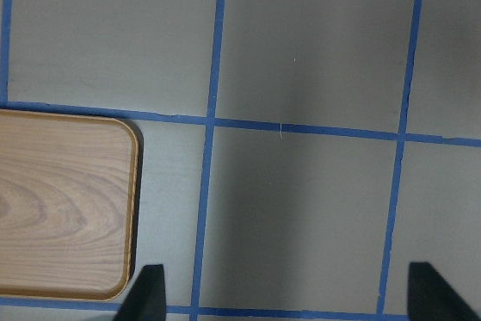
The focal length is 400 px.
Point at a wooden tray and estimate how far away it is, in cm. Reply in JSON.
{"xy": [56, 175], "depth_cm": 47.5}
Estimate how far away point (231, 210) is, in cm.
49.6
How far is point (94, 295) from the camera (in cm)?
48.9
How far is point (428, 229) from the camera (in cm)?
51.8
